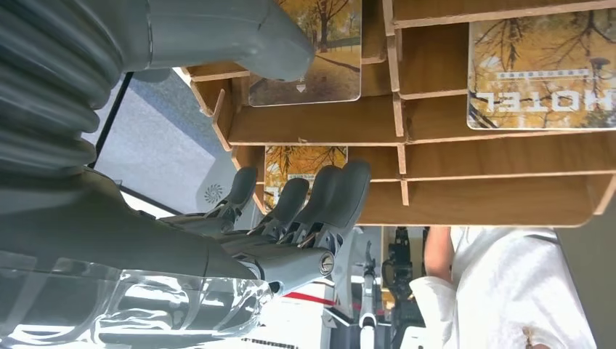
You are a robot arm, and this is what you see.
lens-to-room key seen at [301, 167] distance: 0.198m.
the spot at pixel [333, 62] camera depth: 0.143m.
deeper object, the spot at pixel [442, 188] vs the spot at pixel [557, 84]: The spot at pixel [442, 188].
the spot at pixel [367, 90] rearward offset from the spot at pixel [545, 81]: 0.051m.
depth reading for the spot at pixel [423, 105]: 0.171m.
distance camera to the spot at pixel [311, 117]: 0.187m.
